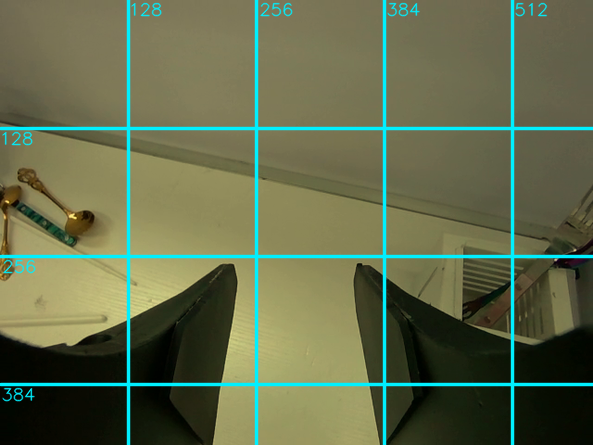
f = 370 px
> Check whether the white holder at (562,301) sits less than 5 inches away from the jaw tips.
no
